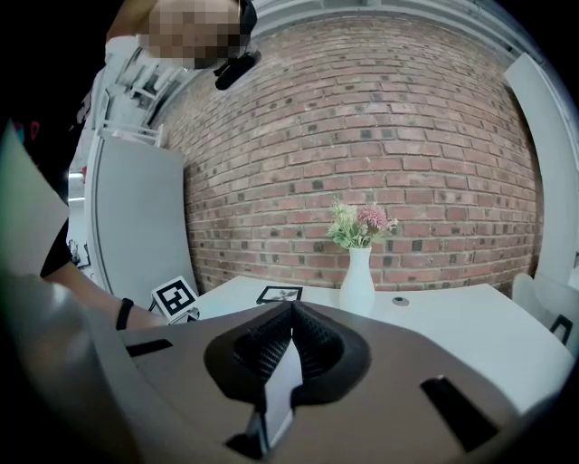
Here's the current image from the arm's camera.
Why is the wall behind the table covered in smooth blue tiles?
The wall isn't covered in blue tiles; it is made of reddish bricks.
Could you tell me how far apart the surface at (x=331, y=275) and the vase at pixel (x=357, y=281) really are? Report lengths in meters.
0.209
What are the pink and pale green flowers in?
The flowers are in a vase.
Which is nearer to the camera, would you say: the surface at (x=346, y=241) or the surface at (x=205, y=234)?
surface at (x=346, y=241)
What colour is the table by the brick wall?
White
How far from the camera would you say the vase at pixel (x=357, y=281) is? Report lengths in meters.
0.326
